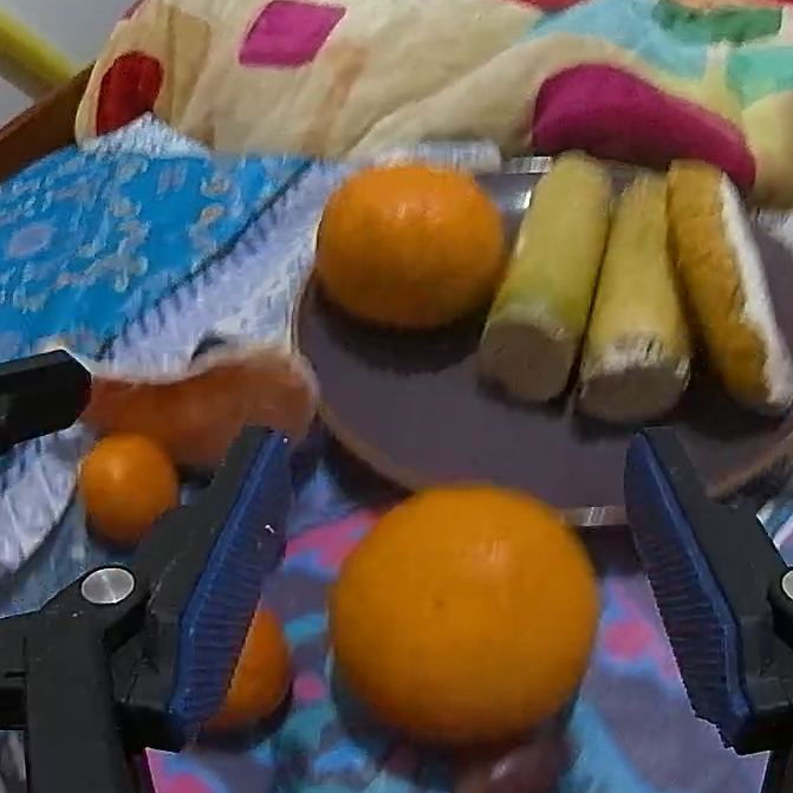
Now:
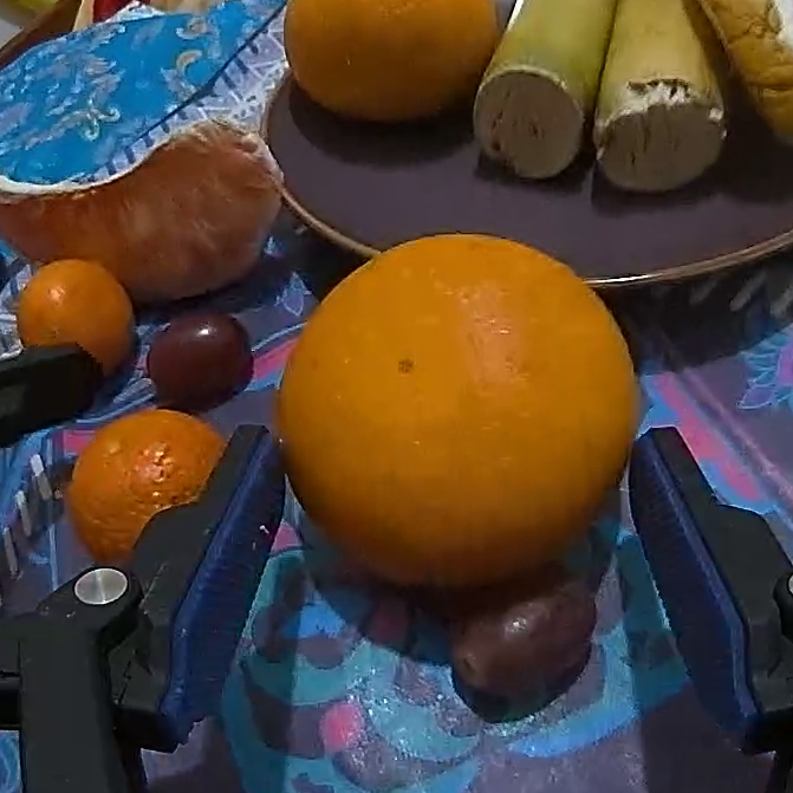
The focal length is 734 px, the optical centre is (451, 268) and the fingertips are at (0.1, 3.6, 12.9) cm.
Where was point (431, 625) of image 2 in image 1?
[435, 767]
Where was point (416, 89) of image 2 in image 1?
[430, 311]
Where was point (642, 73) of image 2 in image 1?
[625, 329]
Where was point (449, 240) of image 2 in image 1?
[460, 488]
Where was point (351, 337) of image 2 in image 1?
[377, 548]
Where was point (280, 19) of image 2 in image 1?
[300, 194]
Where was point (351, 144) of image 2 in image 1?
[371, 346]
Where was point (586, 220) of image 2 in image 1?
[566, 447]
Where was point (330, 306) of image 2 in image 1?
[357, 519]
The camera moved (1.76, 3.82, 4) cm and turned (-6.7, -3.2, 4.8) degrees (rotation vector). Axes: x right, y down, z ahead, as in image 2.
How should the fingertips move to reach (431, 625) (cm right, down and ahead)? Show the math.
Match in image 1: (435, 767)
Lens distortion: too large to triangulate
Depth ≈ 12.4 cm
Right of the camera ≈ -0.4 cm
Down from the camera ≈ 6.6 cm
From the fingertips = (right, down, depth) - fingertips = (-0.4, 6.6, 12.4) - (0.1, 3.6, 12.9) = (-0.5, 3.0, -0.5) cm
Is that point where the fingertips would close? no
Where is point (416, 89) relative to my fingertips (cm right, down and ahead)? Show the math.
Match in image 1: (430, 311)
Lens distortion: small
With the camera's turn undone = (430, 311) rotated by (6.7, 3.2, -4.8) degrees = (471, 225)
Parallax in y = 225 - 89 = 136 px
Pixels from centre = 225 - 268 = -43 px
Depth = (focal length × move down - pixels from centre × move ahead) / parallax = (734 × 3.82 - (-43) × 4) / 136 = (2803.88 - (-172)) / 136 = 2975.88 / 136 = 21.9 cm
Right of the camera = (x - centre x) × depth / focal length = (416 - 451) × 21.9 / 734 = -1.0 cm
Down from the camera = (y - centre y) × depth / focal length = (89 - 268) × 21.9 / 734 = -5.3 cm
From the fingertips = (right, down, depth) - fingertips = (-1.0, -5.3, 21.9) - (0.1, 3.6, 12.9) = (-1.1, -8.9, 9.0) cm
Is that point where the fingertips would close? no
